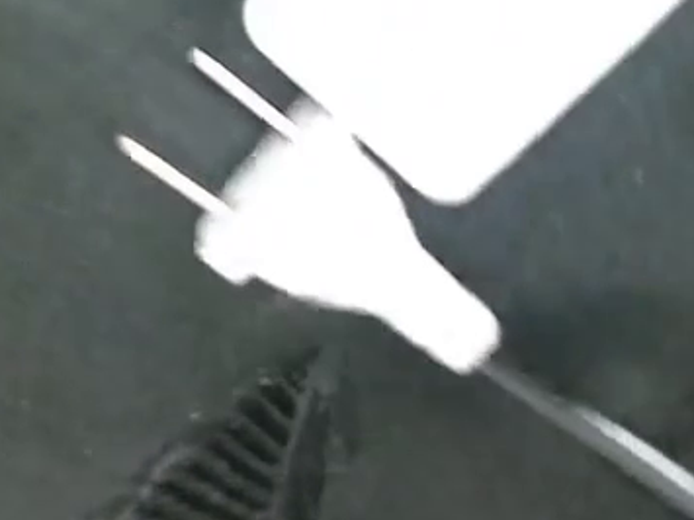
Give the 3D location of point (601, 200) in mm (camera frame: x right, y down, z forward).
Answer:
(36, -8, 122)

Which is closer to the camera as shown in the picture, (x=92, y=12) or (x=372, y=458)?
(x=92, y=12)

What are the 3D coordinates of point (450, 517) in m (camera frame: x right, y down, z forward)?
(0.018, 0.044, 0.154)

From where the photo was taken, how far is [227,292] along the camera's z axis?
0.132m

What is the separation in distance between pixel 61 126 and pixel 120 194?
0.038 feet

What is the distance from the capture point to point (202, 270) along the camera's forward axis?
13.0 centimetres

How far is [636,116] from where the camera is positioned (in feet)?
0.378

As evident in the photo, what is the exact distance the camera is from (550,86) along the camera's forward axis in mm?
110

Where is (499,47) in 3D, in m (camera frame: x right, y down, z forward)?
(0.019, -0.026, 0.107)

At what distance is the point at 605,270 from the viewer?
0.128m

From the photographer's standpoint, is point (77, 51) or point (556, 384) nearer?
point (77, 51)

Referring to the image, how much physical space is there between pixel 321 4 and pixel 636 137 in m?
0.046

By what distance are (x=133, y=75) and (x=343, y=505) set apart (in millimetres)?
80

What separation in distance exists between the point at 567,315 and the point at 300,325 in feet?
0.132

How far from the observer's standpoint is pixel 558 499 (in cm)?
15.1

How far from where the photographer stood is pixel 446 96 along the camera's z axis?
11.0 centimetres

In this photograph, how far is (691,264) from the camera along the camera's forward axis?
0.126m

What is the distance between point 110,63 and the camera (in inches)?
4.52

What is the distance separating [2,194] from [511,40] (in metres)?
0.071

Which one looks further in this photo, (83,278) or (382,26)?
(83,278)

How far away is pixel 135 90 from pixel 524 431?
0.260ft
